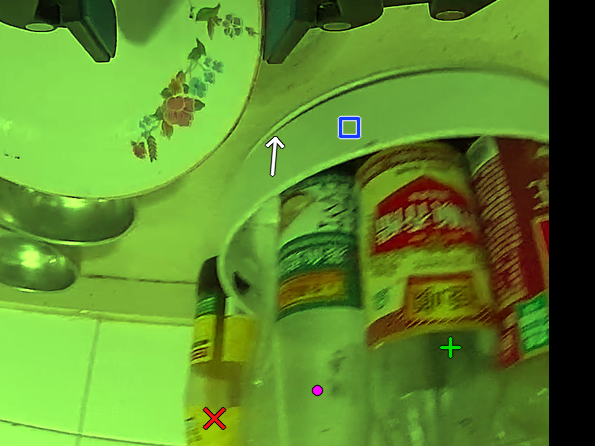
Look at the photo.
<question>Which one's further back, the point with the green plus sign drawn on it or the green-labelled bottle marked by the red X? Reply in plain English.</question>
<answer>The farther one is the green-labelled bottle marked by the red X.</answer>
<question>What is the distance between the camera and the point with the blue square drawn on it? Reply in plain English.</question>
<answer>26.9 centimeters from the camera.</answer>
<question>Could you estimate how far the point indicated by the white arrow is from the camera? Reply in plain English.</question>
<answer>Depth: 31.0 centimeters.</answer>
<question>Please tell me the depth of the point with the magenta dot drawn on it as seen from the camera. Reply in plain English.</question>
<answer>The point with the magenta dot drawn on it sits about 25.4 centimeters away.</answer>
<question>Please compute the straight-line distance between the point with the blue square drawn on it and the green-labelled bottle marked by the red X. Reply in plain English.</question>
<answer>25.5 centimeters</answer>
